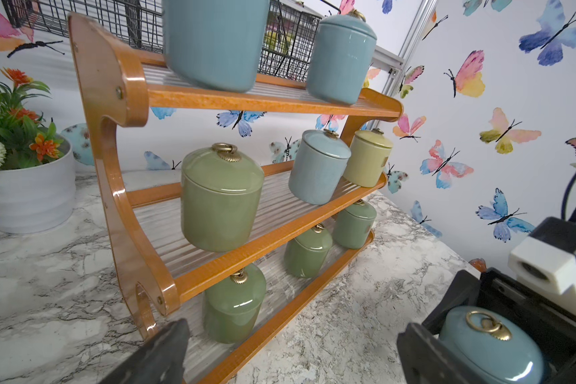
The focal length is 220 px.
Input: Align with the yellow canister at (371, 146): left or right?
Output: Going by the photo, right.
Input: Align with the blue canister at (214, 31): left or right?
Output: Going by the photo, left.
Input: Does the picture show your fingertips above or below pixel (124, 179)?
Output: The fingertips appear below pixel (124, 179) in the picture.
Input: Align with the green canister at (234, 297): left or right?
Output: Going by the photo, left.
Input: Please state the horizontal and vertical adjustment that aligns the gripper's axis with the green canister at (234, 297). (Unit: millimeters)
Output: It's 66 millimeters left and 119 millimeters down.
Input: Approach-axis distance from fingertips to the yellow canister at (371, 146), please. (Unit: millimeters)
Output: 357 millimeters along the approach axis.
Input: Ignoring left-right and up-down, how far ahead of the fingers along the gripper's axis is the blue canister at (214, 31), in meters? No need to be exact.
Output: 0.12 meters or so.
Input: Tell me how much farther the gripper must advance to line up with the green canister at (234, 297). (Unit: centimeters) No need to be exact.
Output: Estimated 12 centimeters.
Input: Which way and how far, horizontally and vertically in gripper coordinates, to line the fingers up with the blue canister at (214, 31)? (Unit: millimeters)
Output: It's 53 millimeters left and 117 millimeters up in the gripper's frame.
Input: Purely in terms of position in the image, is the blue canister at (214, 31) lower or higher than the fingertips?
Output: In the image, the blue canister at (214, 31) appears higher than the fingertips.
